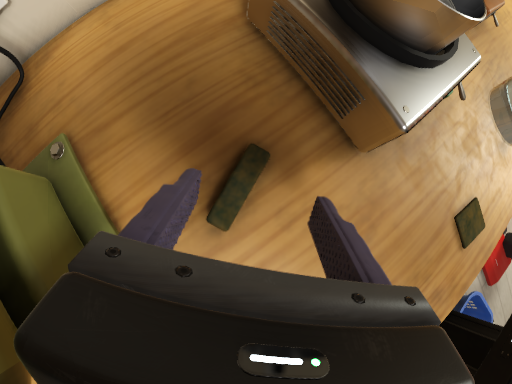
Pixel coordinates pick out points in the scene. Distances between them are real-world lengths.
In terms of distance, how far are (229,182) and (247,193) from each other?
1.7 cm

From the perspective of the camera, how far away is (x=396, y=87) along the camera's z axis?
0.554ft

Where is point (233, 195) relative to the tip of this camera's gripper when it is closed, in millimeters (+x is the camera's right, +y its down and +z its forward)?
(-18, -2, 25)

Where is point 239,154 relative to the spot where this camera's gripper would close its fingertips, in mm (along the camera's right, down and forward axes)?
(-15, -38, 46)

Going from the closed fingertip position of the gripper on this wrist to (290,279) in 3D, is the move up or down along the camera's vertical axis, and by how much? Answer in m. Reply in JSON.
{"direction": "down", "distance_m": 0.021}

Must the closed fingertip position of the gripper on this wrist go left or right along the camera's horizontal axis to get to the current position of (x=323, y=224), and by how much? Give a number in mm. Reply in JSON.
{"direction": "right", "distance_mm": 41}

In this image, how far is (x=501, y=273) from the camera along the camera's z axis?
1.17 m

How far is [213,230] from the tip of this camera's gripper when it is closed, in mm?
59

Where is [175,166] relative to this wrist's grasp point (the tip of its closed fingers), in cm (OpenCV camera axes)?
(-7.1, -2.7, 3.9)

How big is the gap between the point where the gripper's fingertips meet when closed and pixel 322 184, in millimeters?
80

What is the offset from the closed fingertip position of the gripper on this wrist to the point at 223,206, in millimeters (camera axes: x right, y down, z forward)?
(-26, 7, 24)

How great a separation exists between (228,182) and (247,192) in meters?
0.02

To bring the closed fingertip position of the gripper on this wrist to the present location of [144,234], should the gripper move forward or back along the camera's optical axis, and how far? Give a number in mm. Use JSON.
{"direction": "back", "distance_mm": 93}

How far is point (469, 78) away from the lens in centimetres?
28.4

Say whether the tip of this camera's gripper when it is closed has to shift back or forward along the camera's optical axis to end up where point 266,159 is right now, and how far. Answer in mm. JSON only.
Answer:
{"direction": "forward", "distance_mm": 32}

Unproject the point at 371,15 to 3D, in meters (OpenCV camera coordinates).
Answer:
(0.087, -0.133, 0.156)

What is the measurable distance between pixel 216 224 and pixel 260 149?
7.1 centimetres

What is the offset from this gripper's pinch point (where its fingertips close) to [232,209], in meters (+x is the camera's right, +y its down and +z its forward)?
(-0.019, 0.009, 0.024)

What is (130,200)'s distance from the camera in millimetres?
217

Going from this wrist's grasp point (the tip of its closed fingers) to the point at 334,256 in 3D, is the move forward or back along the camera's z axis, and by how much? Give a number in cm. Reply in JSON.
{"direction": "back", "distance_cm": 5.6}
